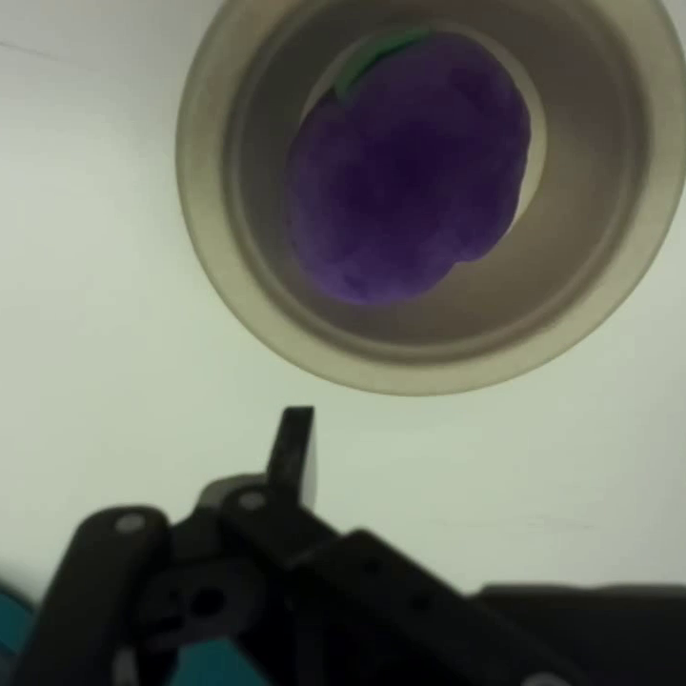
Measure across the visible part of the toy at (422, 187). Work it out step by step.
Actual span ≈ 7.1 cm
Edges: (327, 93), (487, 252)
Apparent span = √((487 - 327)² + (252 - 93)²) = 226 px
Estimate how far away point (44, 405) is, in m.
0.295
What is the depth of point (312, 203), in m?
0.211
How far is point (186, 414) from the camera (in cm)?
30.1
